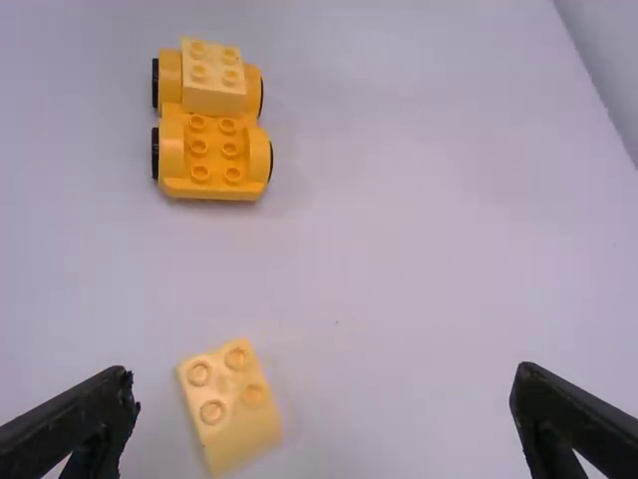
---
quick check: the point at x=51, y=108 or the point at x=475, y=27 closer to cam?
the point at x=51, y=108
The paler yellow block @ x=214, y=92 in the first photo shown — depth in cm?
20.0 centimetres
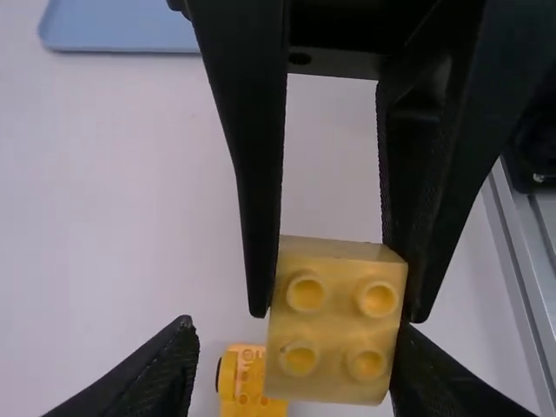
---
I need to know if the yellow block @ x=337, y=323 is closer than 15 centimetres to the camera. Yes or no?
yes
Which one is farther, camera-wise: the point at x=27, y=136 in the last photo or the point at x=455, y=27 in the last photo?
the point at x=27, y=136 in the last photo
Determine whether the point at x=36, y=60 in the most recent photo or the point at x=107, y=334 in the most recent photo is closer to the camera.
the point at x=107, y=334 in the most recent photo
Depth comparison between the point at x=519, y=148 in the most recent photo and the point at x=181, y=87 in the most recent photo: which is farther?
the point at x=181, y=87 in the most recent photo
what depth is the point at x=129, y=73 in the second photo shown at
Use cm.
41.4 centimetres
